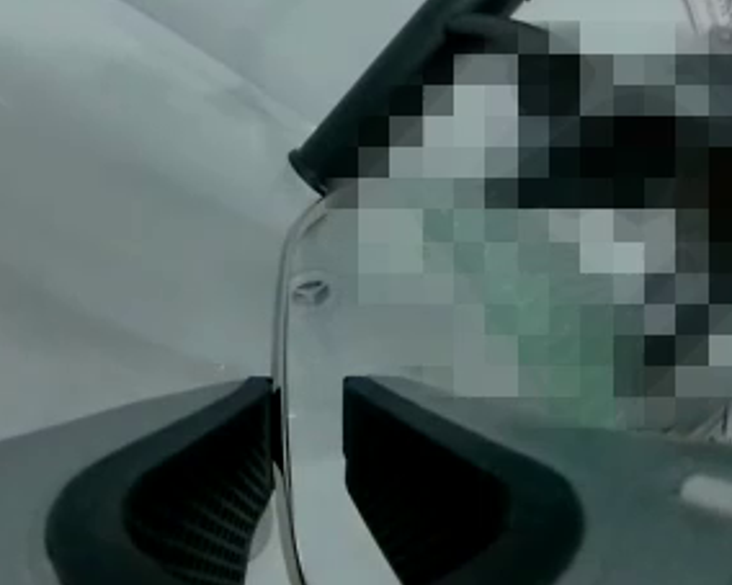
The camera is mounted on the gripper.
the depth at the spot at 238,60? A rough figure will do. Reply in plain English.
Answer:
I'd estimate 23 centimeters.
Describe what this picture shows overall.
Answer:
Two dark, ribbed gripper fingers reach in from the bottom, on either side of the edge of a clear, metal-rimmed object that looks like a glass lid. A dark, rod-shaped piece sits near the top, and the background on the left is a plain pale grey surface. Much of the upper right is hidden by pixelation.
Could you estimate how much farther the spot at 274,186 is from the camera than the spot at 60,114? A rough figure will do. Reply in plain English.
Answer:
Around 8 centimeters deeper.
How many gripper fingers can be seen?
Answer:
There are two gripper fingers in view.
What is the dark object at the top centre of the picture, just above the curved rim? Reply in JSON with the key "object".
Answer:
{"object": "dark rod-shaped piece, possibly a handle"}
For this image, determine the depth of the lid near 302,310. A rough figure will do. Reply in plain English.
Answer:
Around 19 centimeters.
